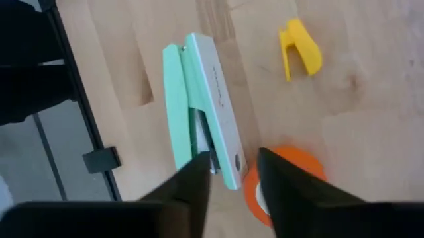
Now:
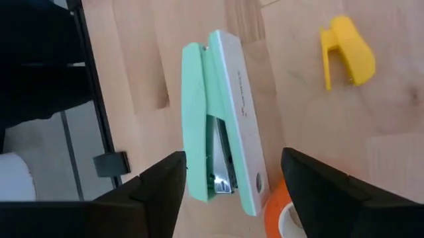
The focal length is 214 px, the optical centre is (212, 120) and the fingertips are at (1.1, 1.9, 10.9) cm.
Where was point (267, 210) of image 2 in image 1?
[246, 184]
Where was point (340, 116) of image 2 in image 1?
[300, 101]
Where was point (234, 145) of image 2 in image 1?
[214, 132]
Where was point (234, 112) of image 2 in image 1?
[212, 104]
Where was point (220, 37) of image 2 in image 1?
[196, 39]
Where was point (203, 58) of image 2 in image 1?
[181, 58]
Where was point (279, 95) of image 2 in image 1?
[251, 86]
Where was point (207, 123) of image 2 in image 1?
[189, 115]
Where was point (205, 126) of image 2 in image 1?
[188, 118]
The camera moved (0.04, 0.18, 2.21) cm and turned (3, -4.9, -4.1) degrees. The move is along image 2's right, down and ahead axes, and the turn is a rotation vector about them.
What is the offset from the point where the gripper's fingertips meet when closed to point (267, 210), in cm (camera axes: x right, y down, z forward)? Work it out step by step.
Same point in image 1: (246, 184)
Lens distortion: small
Without the rotation = (246, 184) rotated by (-3, 4.9, 4.1) degrees = (261, 201)
Parallax in y = 201 - 210 = -9 px, too small to triangulate
Depth: about 13.8 cm
Right of the camera = (x - centre x) * depth / focal length = (267 - 212) * 13.8 / 214 = 3.5 cm
Down from the camera = (y - centre y) * depth / focal length = (210 - 120) * 13.8 / 214 = 5.8 cm
From the fingertips = (right, down, depth) - fingertips = (3.5, 5.8, 13.8) - (1.1, 1.9, 10.9) = (2.4, 3.9, 2.9) cm
Between the fingers? no
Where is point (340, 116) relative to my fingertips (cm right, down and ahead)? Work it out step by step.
Same point in image 1: (300, 101)
Lens distortion: small
Without the rotation = (300, 101) rotated by (-3, 4.9, 4.1) degrees = (323, 119)
Parallax in x = 323 - 340 = -17 px
Pixels from centre = 323 - 212 = 111 px
Depth = (focal length * move right - pixels from centre * move ahead) / parallax = (214 * 0.04 - 111 * 2.21) / (-17) = (8.56 - 245.31) / (-17) = -236.75 / (-17) = 13.9 cm
Right of the camera = (x - centre x) * depth / focal length = (340 - 212) * 13.9 / 214 = 8.3 cm
Down from the camera = (y - centre y) * depth / focal length = (116 - 120) * 13.9 / 214 = -0.3 cm
From the fingertips = (right, down, depth) - fingertips = (8.3, -0.3, 13.9) - (1.1, 1.9, 10.9) = (7.2, -2.2, 3.0) cm
Between the fingers? no
